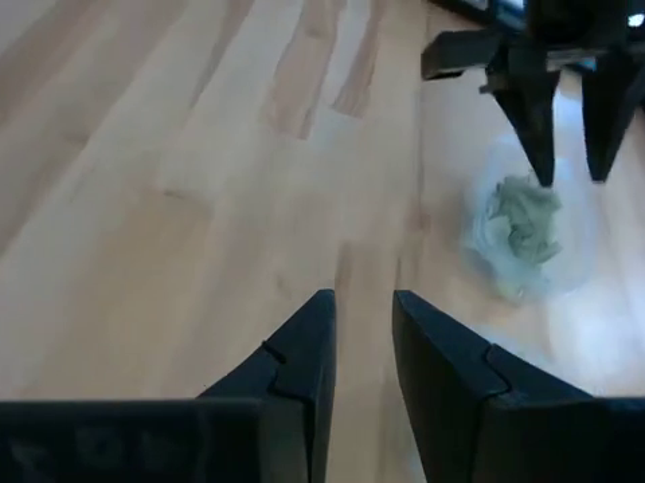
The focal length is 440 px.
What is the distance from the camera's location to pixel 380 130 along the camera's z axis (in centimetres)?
38.2

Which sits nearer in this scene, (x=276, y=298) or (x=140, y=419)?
(x=140, y=419)

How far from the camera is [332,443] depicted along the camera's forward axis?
9.15 inches

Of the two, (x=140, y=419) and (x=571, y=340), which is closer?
(x=140, y=419)

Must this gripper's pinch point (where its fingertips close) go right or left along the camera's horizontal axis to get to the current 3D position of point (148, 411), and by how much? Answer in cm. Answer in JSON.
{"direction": "left", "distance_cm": 2.7}

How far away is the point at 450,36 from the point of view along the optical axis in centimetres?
24.3

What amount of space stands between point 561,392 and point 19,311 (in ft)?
0.782

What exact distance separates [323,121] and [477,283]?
0.179 m

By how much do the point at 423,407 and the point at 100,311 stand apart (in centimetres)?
19.7

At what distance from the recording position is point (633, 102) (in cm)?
25.6

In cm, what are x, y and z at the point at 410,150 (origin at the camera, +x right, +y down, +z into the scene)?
(7.7, -7.9, 38.1)

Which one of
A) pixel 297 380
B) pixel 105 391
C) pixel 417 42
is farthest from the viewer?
pixel 417 42

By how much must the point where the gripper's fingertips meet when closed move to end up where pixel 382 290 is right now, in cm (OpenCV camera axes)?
(2.7, 1.5, 18.6)

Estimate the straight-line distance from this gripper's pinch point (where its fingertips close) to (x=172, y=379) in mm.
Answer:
153

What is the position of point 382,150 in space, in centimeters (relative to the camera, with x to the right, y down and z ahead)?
(5.0, -7.7, 36.9)

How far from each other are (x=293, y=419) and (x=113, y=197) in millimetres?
248

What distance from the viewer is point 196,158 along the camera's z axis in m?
0.299

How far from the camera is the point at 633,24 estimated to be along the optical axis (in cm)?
25.5

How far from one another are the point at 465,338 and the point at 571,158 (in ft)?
1.565

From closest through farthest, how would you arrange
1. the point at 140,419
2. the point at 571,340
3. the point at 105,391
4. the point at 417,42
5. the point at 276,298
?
1. the point at 140,419
2. the point at 105,391
3. the point at 276,298
4. the point at 571,340
5. the point at 417,42

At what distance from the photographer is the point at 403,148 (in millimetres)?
380

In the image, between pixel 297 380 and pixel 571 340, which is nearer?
pixel 297 380

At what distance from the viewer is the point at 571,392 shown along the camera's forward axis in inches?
2.35

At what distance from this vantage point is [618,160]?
19.88 inches

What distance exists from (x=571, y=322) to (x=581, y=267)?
0.205 feet

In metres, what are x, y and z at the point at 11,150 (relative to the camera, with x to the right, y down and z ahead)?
(-0.181, -0.053, 0.255)

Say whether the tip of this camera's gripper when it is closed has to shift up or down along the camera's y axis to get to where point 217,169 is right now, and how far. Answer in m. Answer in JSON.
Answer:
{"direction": "up", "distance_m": 0.067}
